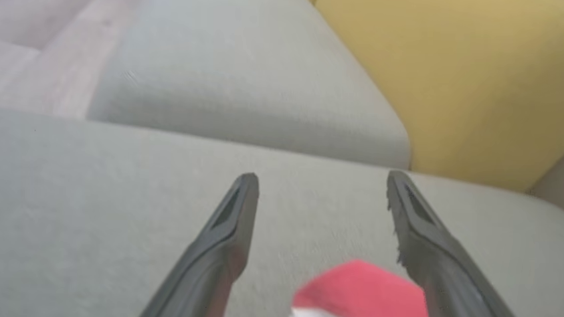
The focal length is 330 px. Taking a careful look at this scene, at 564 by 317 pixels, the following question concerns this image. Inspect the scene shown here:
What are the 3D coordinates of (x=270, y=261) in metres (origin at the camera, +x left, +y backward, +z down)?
(0.008, -0.251, 0.076)

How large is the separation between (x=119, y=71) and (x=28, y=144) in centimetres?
23.5

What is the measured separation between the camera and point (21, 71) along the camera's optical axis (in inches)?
34.80

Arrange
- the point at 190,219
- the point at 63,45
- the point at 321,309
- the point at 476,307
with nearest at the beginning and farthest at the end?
the point at 476,307, the point at 321,309, the point at 190,219, the point at 63,45

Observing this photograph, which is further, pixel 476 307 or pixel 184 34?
pixel 184 34

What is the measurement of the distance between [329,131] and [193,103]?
0.216m

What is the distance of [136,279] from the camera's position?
21.4 cm

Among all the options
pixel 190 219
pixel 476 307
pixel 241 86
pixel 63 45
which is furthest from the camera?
pixel 63 45

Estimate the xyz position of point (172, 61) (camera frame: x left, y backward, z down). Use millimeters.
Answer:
(162, -493, -145)

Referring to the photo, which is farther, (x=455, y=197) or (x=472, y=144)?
(x=472, y=144)

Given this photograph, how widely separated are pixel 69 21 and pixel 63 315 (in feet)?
4.163

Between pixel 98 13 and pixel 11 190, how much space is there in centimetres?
127.9

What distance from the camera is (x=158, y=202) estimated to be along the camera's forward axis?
0.264 m

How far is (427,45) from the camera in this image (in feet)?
2.152

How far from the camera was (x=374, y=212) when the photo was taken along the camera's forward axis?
331mm

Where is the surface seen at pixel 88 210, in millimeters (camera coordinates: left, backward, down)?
(133, -242, 35)

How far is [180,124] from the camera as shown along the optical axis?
0.474 meters

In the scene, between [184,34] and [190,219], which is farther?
[184,34]

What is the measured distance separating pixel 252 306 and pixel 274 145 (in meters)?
0.315

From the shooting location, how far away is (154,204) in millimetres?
262

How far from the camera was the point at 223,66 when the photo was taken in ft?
1.698

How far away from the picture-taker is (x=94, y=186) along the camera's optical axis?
259mm

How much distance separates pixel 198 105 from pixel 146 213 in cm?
24.9
